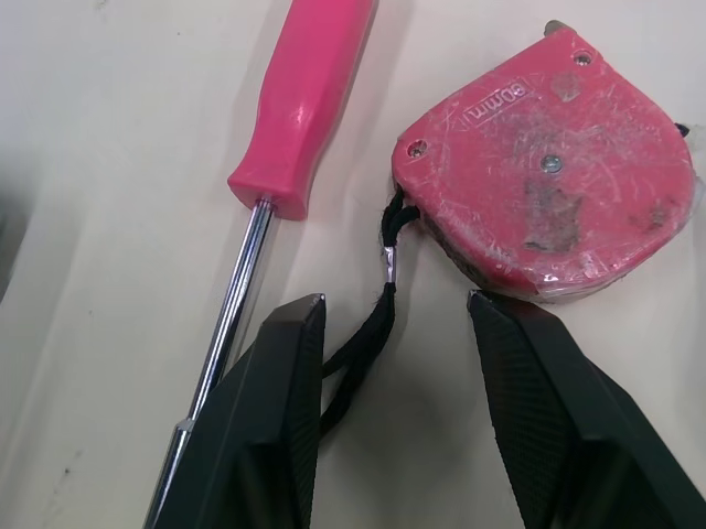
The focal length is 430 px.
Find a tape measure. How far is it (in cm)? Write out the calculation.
Position in the image: (553, 211)
Endpoints: (479, 77), (625, 273)
Size in pixels = √((625 - 479)² + (273 - 77)²) = 244 px
Physical size ≈ 5.6 cm
Distance from the camera = focal length · physical size / size in pixels = 430 · 5.6 / 244 = 9.9 cm
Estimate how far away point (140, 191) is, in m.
0.130
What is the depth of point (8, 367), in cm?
11.5
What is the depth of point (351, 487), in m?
0.095
